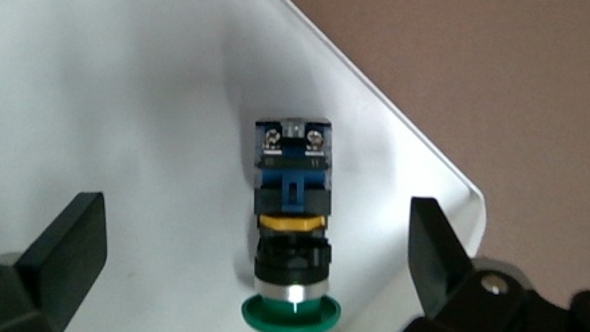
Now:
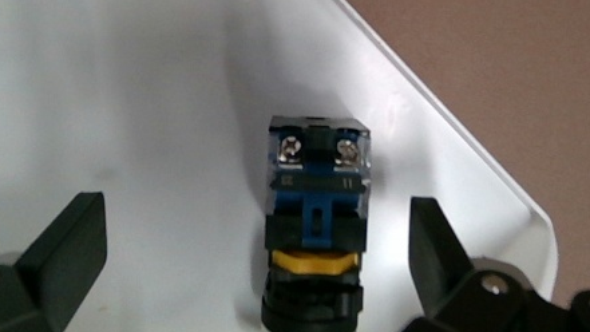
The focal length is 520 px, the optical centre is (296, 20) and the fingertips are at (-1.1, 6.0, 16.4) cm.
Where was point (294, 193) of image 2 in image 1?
[275, 171]
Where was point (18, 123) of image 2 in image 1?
[60, 131]
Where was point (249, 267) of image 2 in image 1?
[245, 235]
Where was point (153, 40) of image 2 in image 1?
[165, 62]
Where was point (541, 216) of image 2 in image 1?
[476, 193]
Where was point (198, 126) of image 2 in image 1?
[203, 127]
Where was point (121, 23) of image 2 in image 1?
[138, 50]
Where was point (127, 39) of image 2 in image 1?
[144, 63]
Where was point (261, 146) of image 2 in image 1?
[251, 138]
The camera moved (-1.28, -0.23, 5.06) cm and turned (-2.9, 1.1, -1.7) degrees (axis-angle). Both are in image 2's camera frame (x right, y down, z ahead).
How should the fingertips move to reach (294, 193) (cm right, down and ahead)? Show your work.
Match in image 1: (275, 171)
Lens distortion: small
Without the rotation = (275, 171) rotated by (2.9, -1.1, 1.7) degrees = (261, 142)
Shift in y = 142 - 193 = -51 px
Pixels from centre = 142 - 20 = 122 px
Depth = (focal length · move down - pixels from centre · move ahead) / shift = (520 · (-0.23) - 122 · 5.06) / (-51) = (-119.6 - 617.32) / (-51) = -736.92 / (-51) = 14.4 cm
Right of the camera = (x - centre x) · depth / focal length = (294 - 296) · 14.4 / 520 = -0.1 cm
Down from the camera = (y - centre y) · depth / focal length = (193 - 20) · 14.4 / 520 = 4.8 cm
From the fingertips = (right, down, depth) - fingertips = (-0.1, 4.8, 14.4) - (-1.1, 6.0, 16.4) = (1.0, -1.2, -2.0) cm
If I closed now, would that point be between the fingertips? maybe
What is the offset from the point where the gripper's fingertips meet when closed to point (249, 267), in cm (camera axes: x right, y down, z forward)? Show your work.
Match in image 1: (245, 235)
Lens distortion: small
Without the rotation = (245, 235) rotated by (2.9, -1.1, 1.7) degrees = (230, 204)
Shift in y = 204 - 267 = -63 px
Pixels from centre = 204 - 20 = 184 px
Depth = (focal length · move down - pixels from centre · move ahead) / shift = (520 · (-0.23) - 184 · 5.06) / (-63) = (-119.6 - 931.04) / (-63) = -1050.64 / (-63) = 16.7 cm
Right of the camera = (x - centre x) · depth / focal length = (249 - 296) · 16.7 / 520 = -1.5 cm
Down from the camera = (y - centre y) · depth / focal length = (267 - 20) · 16.7 / 520 = 7.9 cm
From the fingertips = (right, down, depth) - fingertips = (-1.5, 7.9, 16.7) - (-1.1, 6.0, 16.4) = (-0.4, 1.9, 0.3) cm
If I closed now, would that point be between the fingertips? no
